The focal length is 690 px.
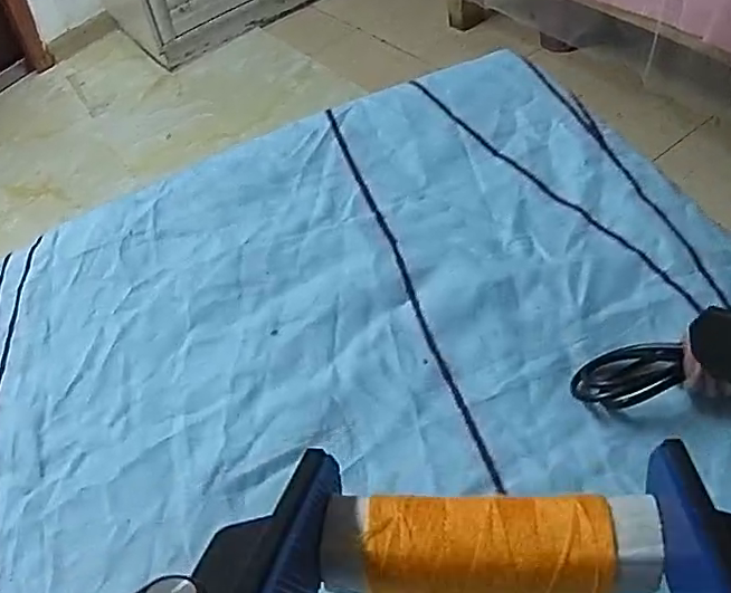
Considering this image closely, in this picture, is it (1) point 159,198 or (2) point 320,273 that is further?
(1) point 159,198

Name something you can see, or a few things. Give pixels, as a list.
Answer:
- orange thread spool (490, 547)

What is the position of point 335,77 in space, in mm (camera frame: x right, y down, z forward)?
(-91, -581, 1773)

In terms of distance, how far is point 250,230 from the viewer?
0.846 feet

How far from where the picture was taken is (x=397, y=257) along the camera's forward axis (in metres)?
0.23

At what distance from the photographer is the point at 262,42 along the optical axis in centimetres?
199.7

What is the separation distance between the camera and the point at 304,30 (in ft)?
6.56

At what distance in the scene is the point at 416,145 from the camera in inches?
10.91

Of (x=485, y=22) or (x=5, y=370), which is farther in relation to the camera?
(x=485, y=22)

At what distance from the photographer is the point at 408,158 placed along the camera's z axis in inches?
10.76

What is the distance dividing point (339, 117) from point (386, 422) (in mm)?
154

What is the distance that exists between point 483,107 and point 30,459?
0.23 m

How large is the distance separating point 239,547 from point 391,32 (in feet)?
6.45

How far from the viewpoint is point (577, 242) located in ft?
0.74

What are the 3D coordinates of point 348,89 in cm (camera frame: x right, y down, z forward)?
(-5.5, -53.1, 172.4)

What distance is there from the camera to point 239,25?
2050mm

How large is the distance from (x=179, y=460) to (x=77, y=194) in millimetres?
1662
